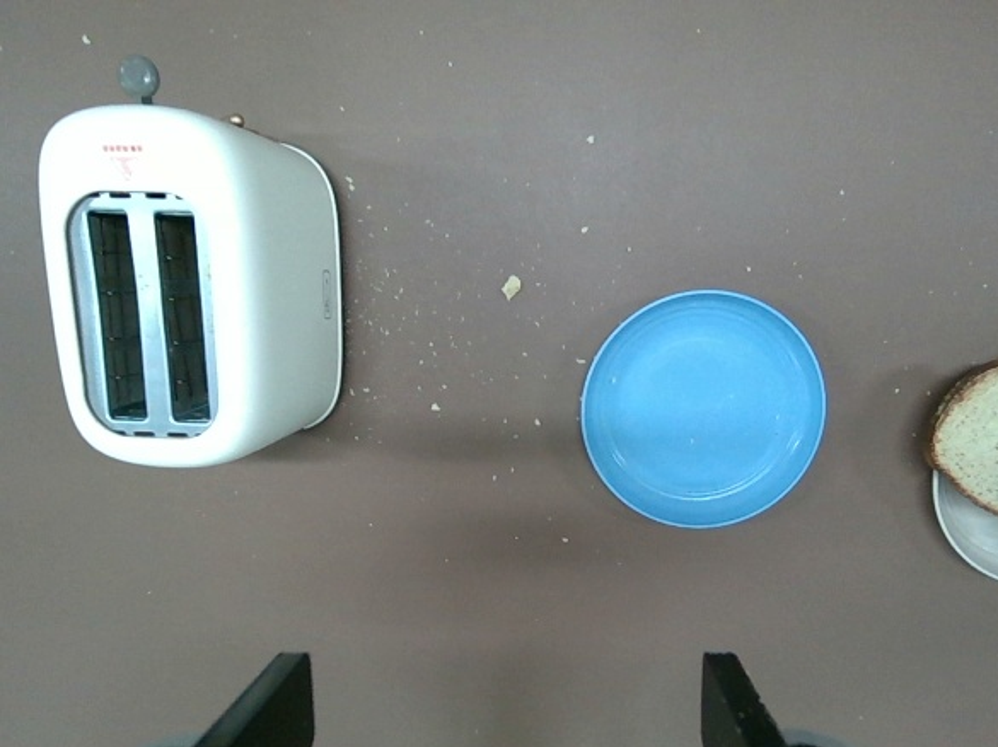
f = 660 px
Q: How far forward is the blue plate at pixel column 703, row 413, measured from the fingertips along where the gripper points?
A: 0.402 m.
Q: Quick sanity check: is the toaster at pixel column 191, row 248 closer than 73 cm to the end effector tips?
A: Yes.
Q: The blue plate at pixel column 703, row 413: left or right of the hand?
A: Right.
